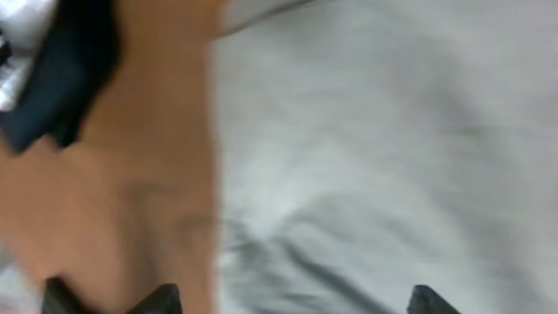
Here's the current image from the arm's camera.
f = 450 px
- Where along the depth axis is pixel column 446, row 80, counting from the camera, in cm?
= 25.5
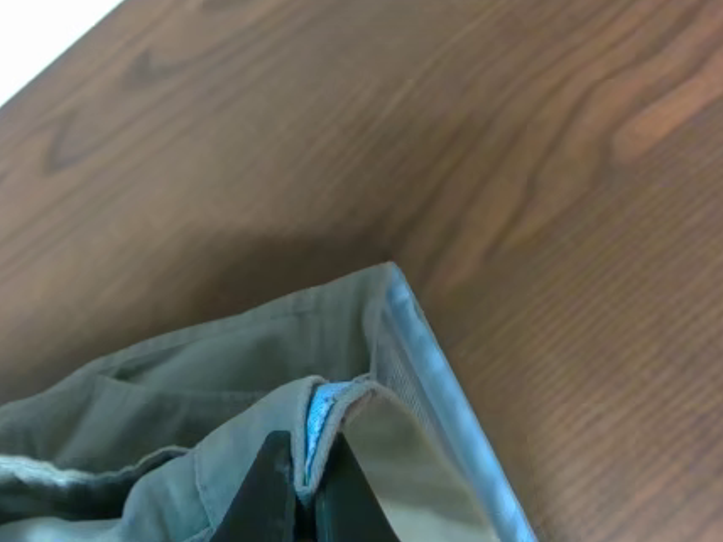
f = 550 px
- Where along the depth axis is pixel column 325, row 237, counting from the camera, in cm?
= 31.0
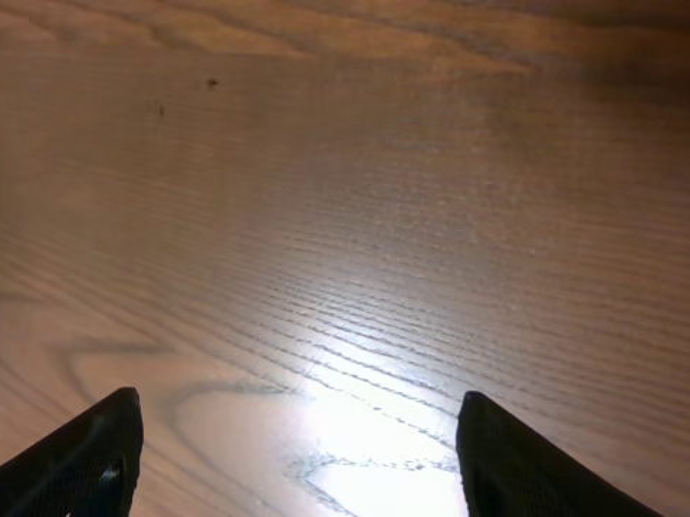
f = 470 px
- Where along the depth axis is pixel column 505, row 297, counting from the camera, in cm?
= 21.8
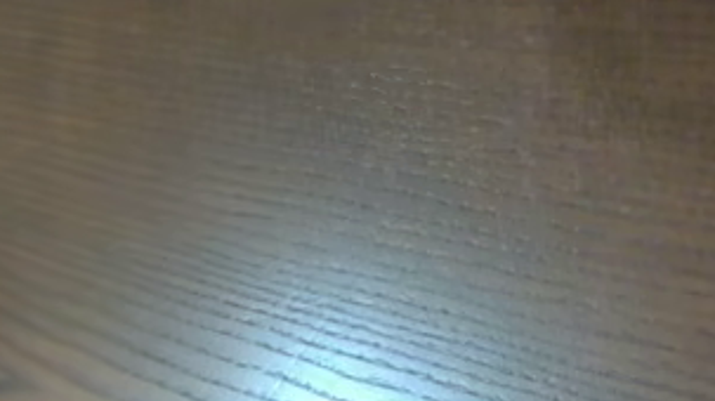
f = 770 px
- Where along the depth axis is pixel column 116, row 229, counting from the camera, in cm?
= 25.5
